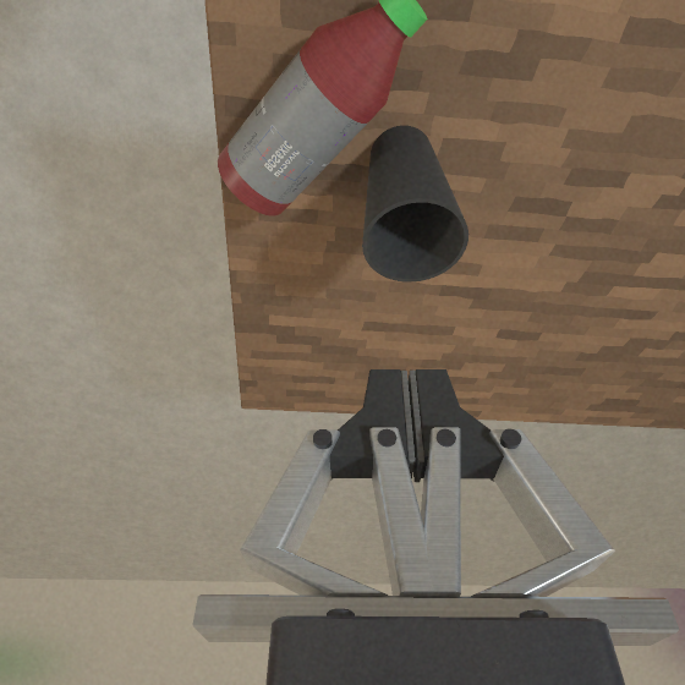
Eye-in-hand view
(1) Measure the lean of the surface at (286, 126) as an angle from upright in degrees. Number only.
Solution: 61
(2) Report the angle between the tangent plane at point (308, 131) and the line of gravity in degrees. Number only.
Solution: 84
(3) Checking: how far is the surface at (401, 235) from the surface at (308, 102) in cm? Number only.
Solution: 12.2
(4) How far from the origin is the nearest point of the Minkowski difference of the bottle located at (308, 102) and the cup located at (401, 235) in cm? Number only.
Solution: 2.5
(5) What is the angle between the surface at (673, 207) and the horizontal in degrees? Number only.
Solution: 0
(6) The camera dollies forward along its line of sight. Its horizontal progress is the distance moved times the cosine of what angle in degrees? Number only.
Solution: 39
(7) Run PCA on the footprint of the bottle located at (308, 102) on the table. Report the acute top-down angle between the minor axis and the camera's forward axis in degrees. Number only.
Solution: 48
